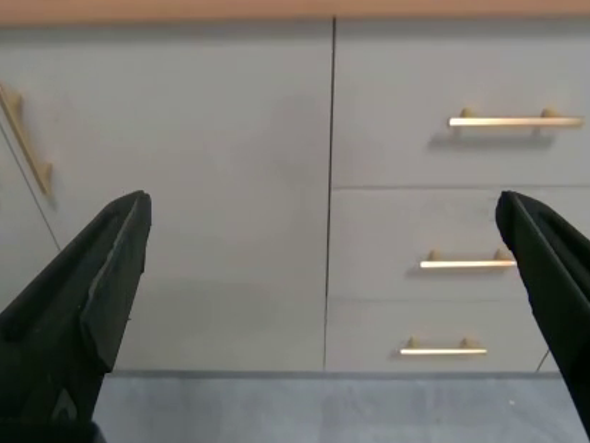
What's the range from the camera to pixel (350, 29)? 44.1 cm
What's the range from the camera to pixel (412, 300)? 70.6 cm
What's the range from the camera to pixel (152, 326)? 77.8 cm
What's the range from the camera to pixel (150, 287)? 70.7 cm
What's the range from the camera to pixel (73, 75)? 47.9 cm
